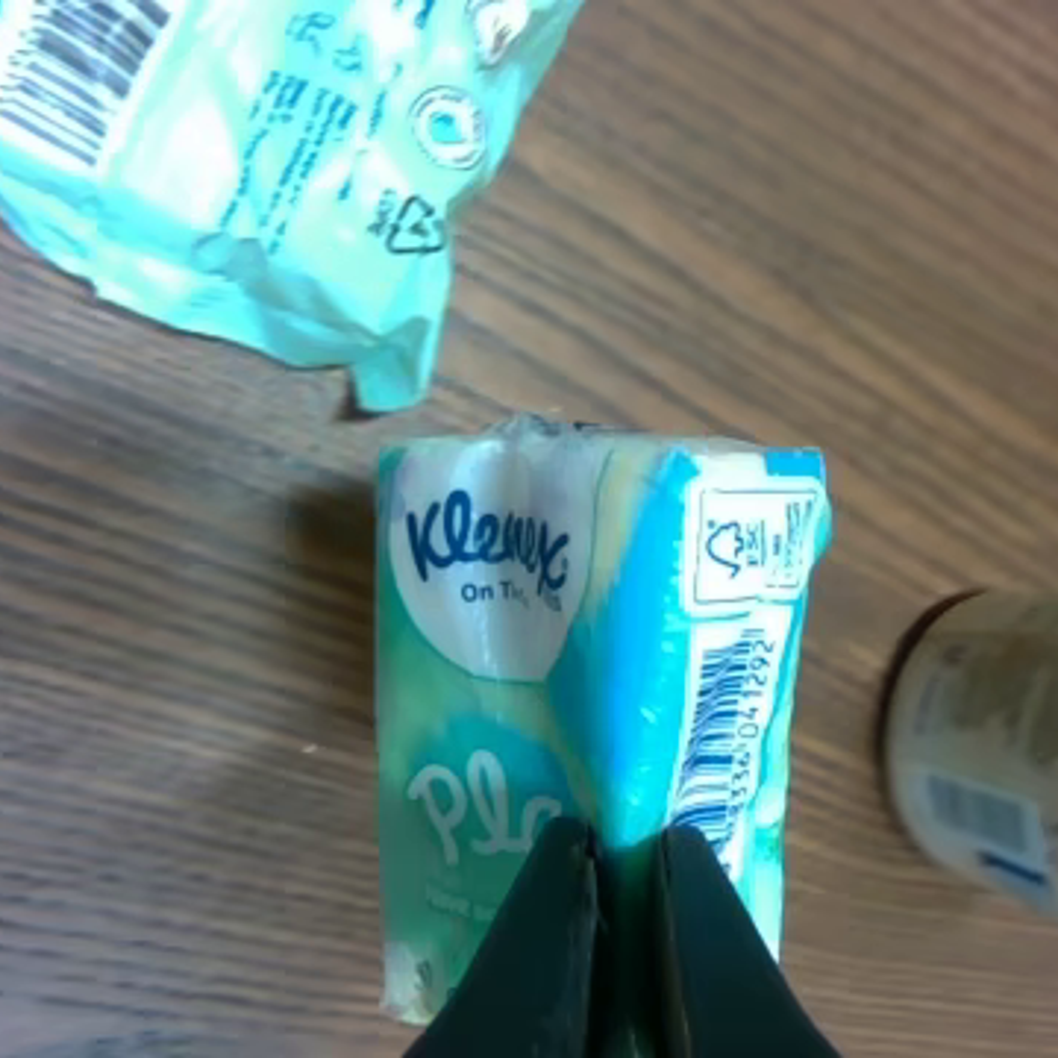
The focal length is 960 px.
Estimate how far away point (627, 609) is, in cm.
8.9
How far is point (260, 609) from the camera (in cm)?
15.1
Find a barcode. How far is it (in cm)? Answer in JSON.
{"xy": [63, 74], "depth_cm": 12.0}
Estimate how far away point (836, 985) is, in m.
0.209
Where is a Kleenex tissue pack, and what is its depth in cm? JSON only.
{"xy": [598, 553], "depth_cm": 9.0}
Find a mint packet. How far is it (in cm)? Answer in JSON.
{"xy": [233, 151], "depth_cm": 13.0}
